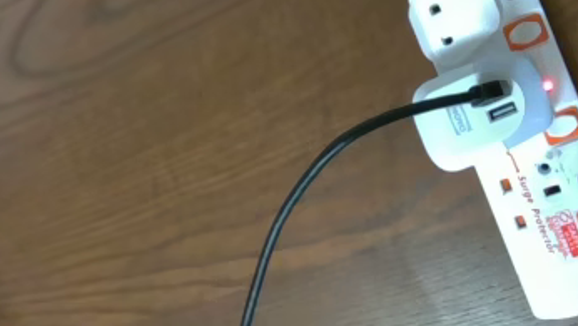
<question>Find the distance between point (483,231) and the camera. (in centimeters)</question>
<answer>32.7 centimeters</answer>
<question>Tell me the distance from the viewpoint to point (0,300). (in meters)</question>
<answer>0.559 meters</answer>
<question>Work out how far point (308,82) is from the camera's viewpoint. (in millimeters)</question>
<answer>374 millimeters</answer>
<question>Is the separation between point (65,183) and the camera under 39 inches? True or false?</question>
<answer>true</answer>
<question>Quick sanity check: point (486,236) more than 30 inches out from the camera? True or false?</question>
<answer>false</answer>
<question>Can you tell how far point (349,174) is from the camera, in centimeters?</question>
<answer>36.6 centimeters</answer>
